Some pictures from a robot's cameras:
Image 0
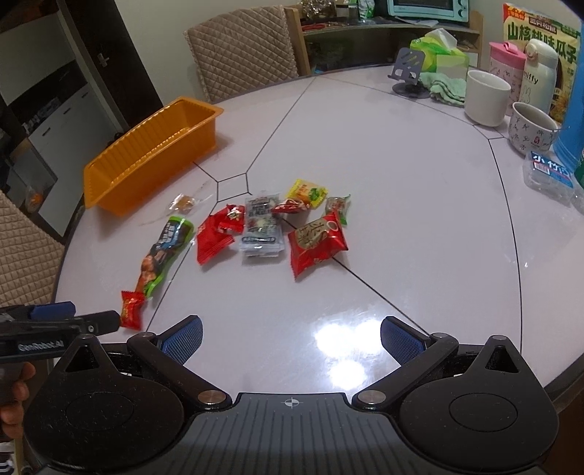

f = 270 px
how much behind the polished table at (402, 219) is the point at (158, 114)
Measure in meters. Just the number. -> 0.200
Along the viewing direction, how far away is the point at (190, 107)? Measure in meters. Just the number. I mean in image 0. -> 0.476
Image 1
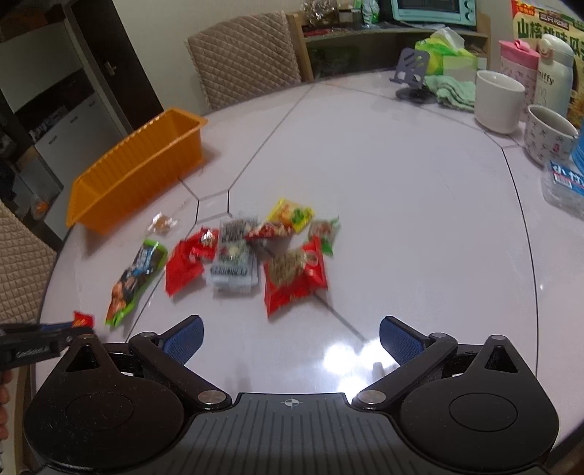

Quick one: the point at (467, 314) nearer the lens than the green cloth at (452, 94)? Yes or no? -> yes
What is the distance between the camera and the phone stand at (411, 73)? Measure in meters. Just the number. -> 0.369
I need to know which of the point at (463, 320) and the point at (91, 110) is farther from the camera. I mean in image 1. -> point at (91, 110)
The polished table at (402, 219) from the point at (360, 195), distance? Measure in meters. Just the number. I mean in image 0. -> 0.061
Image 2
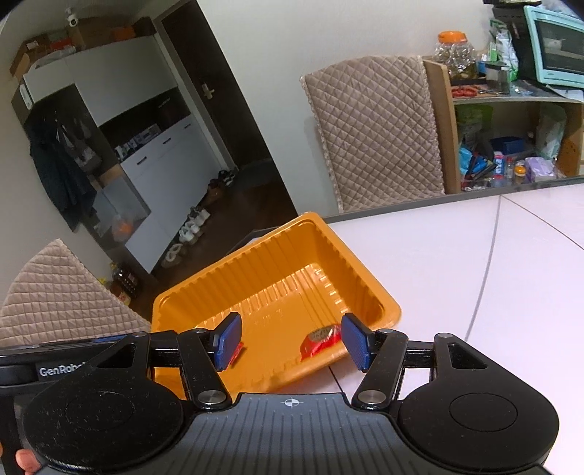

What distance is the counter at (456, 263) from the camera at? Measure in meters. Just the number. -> 0.306
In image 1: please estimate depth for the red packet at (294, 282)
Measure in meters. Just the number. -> 0.212
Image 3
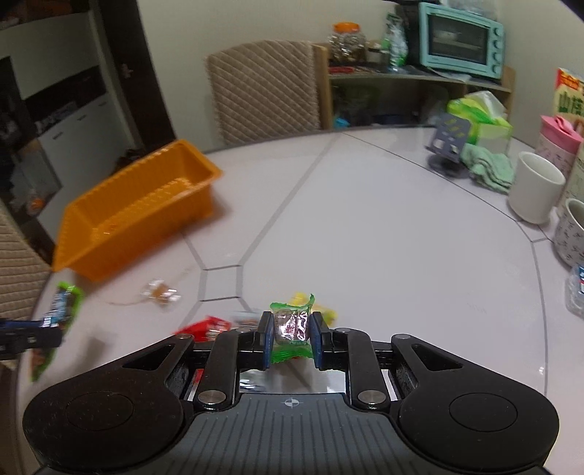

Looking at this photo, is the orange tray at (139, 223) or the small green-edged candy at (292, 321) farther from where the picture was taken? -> orange tray
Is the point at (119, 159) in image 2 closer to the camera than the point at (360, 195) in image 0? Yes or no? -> no
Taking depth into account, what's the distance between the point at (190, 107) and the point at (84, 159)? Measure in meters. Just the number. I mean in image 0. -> 2.365
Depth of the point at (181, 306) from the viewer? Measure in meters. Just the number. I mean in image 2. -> 0.378
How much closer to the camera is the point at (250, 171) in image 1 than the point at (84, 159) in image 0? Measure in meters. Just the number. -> 1.564
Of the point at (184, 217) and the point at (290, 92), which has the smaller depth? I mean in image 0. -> point at (184, 217)
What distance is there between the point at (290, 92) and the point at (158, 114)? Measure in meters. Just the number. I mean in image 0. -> 0.297
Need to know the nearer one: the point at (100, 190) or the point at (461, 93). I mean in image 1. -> point at (461, 93)
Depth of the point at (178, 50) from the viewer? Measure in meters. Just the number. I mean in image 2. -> 2.174
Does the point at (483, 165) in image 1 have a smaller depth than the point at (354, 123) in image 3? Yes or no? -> yes
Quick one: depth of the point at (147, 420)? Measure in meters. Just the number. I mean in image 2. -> 0.044
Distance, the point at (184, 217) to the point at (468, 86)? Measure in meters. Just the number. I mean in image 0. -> 0.510
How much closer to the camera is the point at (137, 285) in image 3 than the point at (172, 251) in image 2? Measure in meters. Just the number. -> 1.797
